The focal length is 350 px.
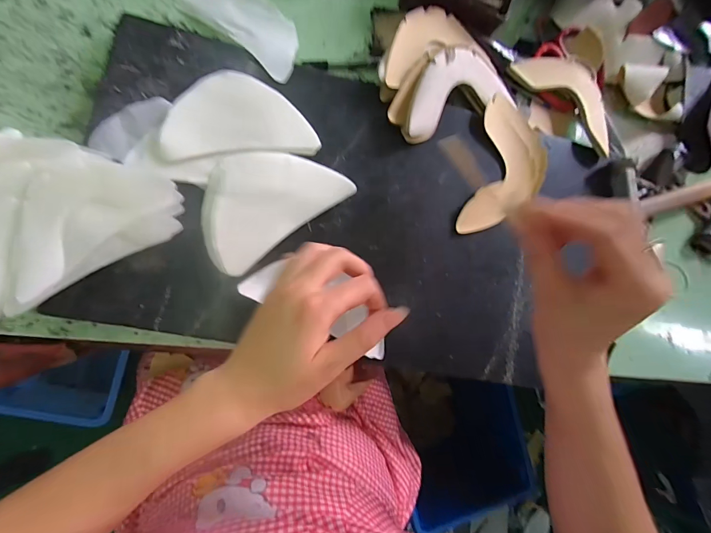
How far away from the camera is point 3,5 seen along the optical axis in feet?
1.110

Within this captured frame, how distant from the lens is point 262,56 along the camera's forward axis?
36.2 centimetres

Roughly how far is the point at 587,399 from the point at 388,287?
19.0 cm

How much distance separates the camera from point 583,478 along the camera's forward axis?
11.40 inches

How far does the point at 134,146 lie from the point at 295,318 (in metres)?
0.249

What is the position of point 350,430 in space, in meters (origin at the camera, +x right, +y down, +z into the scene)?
(-0.006, 0.196, 0.422)

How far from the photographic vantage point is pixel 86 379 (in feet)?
3.219

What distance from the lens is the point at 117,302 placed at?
12.66 inches

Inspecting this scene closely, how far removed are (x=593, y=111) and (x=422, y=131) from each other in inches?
9.45

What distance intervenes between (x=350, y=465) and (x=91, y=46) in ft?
1.695

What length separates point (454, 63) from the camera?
0.383 meters

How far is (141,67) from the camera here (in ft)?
1.104

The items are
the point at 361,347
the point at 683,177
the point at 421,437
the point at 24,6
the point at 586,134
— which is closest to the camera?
the point at 361,347

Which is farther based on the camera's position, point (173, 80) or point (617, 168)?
point (617, 168)

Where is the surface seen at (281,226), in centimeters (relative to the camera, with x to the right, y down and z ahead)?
(-7.4, -4.0, 34.8)

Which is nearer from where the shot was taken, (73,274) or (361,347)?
(361,347)

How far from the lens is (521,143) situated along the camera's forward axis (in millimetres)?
416

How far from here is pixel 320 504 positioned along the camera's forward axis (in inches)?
12.00

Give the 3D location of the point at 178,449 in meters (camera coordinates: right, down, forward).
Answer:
(-0.111, 0.115, 0.220)

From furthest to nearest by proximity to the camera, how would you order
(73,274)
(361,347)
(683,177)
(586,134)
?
(683,177), (586,134), (73,274), (361,347)

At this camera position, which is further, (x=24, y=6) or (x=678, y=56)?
(x=678, y=56)

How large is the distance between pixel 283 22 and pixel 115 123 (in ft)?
0.700

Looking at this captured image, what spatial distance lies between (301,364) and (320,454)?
0.187 m
